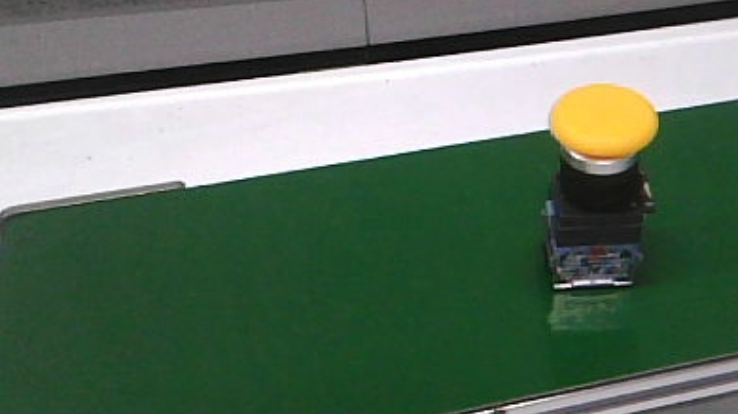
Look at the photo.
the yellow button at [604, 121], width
approx. 3.6 cm
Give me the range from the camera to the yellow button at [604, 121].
approx. 31.4 cm
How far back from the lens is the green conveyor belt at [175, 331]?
approx. 34.9 cm
